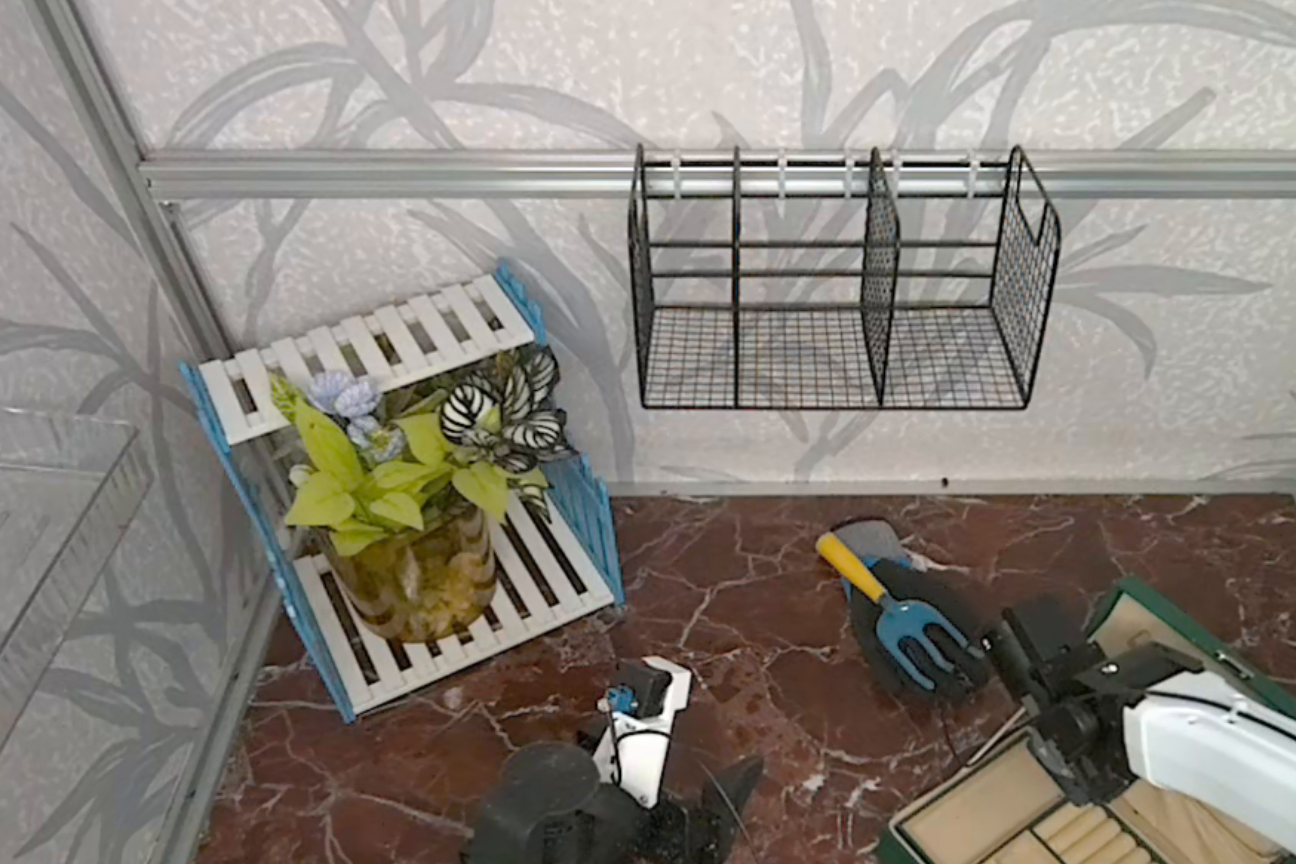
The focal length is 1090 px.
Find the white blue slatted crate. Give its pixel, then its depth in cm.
(556, 562), 114.3 cm
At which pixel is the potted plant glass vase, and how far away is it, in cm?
(407, 494), 88.1 cm
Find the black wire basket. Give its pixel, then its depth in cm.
(758, 282), 107.8 cm
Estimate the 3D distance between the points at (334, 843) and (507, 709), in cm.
19.3
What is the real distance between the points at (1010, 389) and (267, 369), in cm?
64.0
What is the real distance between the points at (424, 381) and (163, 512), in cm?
31.3
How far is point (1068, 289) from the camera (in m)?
1.081
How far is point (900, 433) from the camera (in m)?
1.227
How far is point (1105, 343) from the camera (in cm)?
113.7
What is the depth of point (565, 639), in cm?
110.2
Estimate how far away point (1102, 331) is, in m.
1.123
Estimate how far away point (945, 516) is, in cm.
120.9
